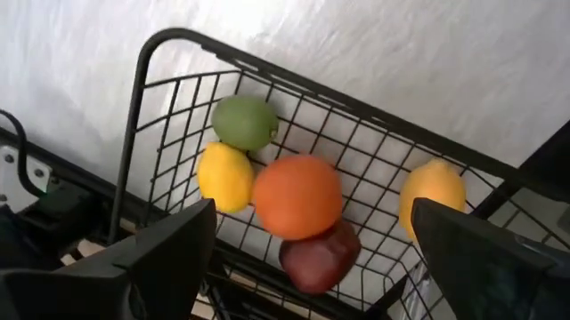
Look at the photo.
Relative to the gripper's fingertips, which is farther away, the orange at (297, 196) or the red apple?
red apple

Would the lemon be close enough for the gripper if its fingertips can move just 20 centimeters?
yes

